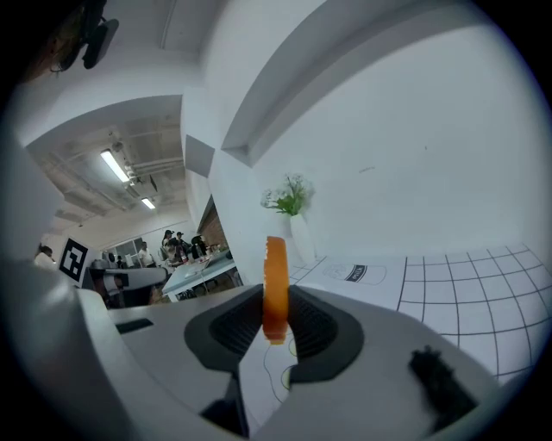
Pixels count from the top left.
Pixel (310, 219) — depth, in feet?
Answer: About 1.8 feet.
What depth does the camera see pixel (166, 225) at, in feet?
Answer: About 14.4 feet.
Can you measure pixel (166, 225) to pixel (208, 231), in feet?
Answer: About 10.3 feet.
the depth at pixel (363, 189), in feet?
Answer: About 1.2 feet.
Please report the distance between the lens and pixel (188, 180). I need it in feet.
Answer: About 9.4 feet.
